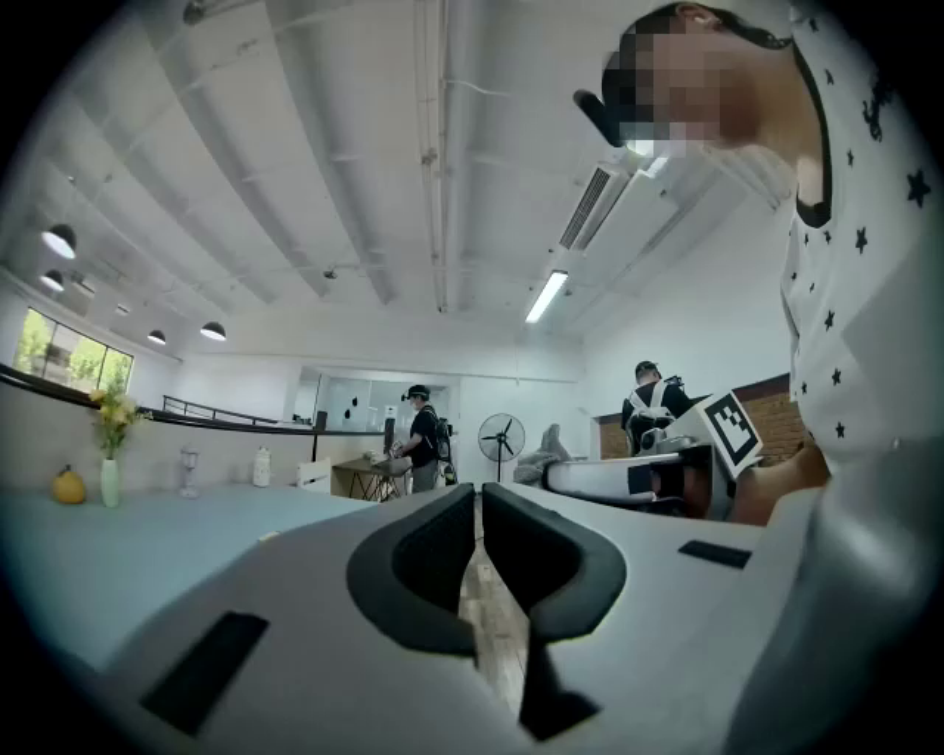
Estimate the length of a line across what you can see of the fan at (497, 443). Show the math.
Actual span ~ 73.9 cm
Opposite edges: (487, 457), (516, 418)
Span in the image = sqrt((516 - 487)**2 + (457 - 418)**2) = 49 px
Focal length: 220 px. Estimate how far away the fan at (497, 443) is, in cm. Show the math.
Distance = focal length * actual span / span in the image = 220 * 73.9 / 49 = 331.8 cm
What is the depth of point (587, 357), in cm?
355.5
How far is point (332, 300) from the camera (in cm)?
343.1
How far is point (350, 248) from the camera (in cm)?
241.9
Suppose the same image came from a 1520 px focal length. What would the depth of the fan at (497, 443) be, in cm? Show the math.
Distance = focal length * actual span / span in the image = 1520 * 73.9 / 49 = 2292.4 cm
